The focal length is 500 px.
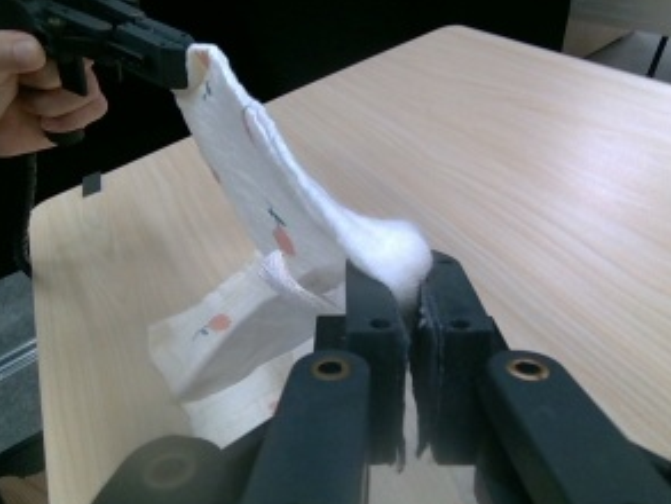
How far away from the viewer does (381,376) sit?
0.078m

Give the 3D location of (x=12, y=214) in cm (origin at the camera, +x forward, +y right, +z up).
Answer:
(138.3, -88.1, 10.3)

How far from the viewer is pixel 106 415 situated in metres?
0.323

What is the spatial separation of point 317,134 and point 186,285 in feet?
0.770

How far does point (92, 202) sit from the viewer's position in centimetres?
54.2

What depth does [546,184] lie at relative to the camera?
39.5 cm

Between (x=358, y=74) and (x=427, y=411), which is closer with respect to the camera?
(x=427, y=411)

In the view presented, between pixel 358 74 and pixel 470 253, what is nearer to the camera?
pixel 470 253

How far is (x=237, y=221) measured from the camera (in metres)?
0.454

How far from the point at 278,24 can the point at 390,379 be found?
1.143 meters

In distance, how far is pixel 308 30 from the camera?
111.9 cm

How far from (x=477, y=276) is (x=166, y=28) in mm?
245

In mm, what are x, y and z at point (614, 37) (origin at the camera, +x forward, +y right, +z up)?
(2016, 1157, 886)

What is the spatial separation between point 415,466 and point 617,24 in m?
1.730

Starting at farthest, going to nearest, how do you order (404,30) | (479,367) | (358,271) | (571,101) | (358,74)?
(404,30), (358,74), (571,101), (358,271), (479,367)

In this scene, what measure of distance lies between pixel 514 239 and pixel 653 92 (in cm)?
24.3

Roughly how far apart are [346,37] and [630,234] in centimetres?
97.3

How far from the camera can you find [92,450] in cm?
30.5

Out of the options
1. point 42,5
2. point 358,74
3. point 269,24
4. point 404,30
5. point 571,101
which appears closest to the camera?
point 42,5

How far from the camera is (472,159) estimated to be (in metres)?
0.444

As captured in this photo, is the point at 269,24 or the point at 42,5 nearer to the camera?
the point at 42,5

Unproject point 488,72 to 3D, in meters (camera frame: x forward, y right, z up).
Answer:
(0.564, 0.176, 0.205)

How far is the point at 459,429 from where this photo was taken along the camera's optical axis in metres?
0.078
